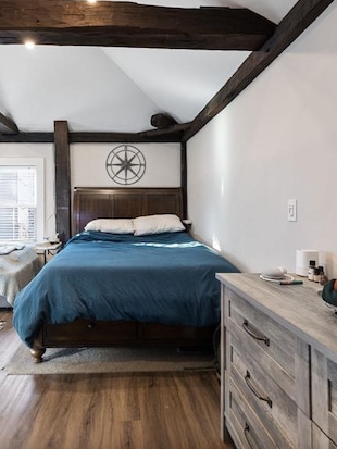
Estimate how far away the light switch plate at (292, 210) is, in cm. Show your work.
Endpoints: (292, 199), (291, 221)
Physical span ≈ 13.4 cm
Span in pixels = √((292 − 291)² + (221 − 199)²) = 22 px
Focal length ≈ 310 px
Depth = focal length × physical span / span in pixels = 310 × 13.4 / 22 = 188.8 cm
